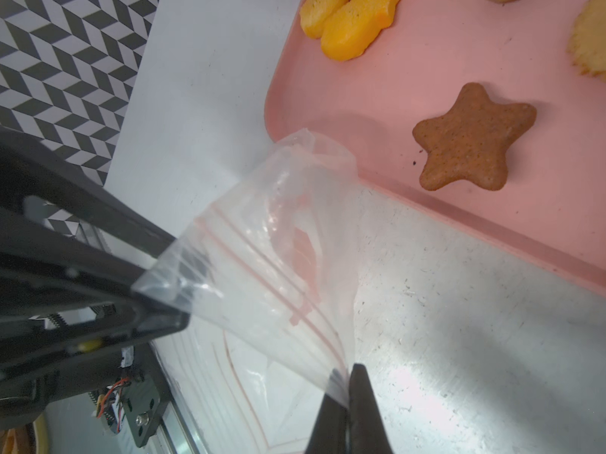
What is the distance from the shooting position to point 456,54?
13.2cm

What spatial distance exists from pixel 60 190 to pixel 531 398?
199 mm

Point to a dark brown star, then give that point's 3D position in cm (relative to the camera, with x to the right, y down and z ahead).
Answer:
(469,137), at (7.7, -3.9, 11.2)

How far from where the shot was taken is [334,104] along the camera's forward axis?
0.175 meters

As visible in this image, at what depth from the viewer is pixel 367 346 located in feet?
0.463

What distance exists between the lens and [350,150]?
0.163 m

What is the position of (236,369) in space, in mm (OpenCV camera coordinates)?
(-52, 107, 207)

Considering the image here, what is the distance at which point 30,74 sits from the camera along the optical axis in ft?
1.384

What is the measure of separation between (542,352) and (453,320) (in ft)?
0.114

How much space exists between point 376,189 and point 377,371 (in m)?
0.096

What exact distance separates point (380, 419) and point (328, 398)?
1.6cm

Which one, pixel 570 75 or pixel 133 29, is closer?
pixel 570 75

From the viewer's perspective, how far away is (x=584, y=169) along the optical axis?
0.094m

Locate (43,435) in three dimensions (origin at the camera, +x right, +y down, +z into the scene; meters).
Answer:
(-0.378, 0.285, 0.406)

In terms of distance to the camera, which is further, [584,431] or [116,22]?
[116,22]

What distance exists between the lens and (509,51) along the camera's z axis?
117mm

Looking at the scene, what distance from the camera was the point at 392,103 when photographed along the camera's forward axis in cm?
15.0

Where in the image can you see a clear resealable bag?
(285, 255)

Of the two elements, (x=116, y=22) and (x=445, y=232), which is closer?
(x=445, y=232)
